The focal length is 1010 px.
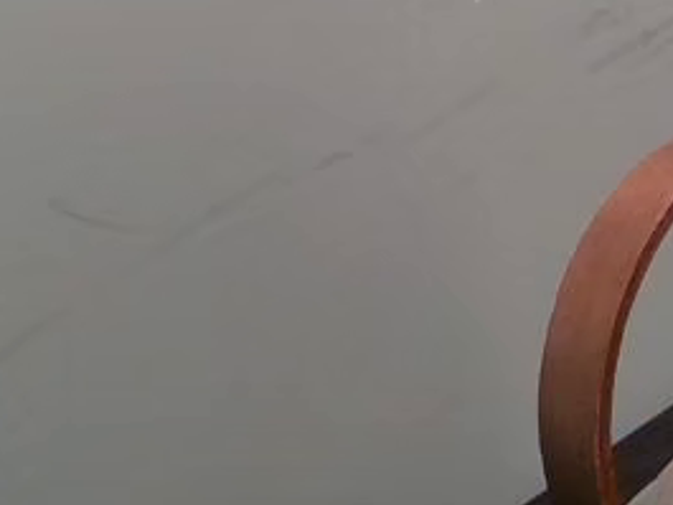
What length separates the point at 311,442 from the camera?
426mm

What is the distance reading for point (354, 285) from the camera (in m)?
0.41

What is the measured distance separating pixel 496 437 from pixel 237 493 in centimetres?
11.3

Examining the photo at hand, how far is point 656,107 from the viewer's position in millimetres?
426

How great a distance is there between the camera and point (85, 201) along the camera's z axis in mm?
383

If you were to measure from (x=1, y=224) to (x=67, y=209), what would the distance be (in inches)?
0.96

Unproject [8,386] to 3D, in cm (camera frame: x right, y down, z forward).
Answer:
(-12.4, 5.1, 39.4)

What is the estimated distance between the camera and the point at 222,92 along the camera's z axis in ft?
1.26

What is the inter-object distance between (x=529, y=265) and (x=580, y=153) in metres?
0.05

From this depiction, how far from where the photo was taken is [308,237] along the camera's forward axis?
15.89 inches

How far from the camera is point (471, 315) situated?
42.7 cm

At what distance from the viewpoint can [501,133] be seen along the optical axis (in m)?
0.41

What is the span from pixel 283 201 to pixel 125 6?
3.74 inches

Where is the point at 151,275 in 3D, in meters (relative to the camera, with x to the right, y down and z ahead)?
(-0.071, 0.008, 0.395)

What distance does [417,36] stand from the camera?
395 millimetres

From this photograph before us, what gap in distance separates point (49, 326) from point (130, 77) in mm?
100

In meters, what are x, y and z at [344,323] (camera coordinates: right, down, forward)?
(0.003, 0.028, 0.415)
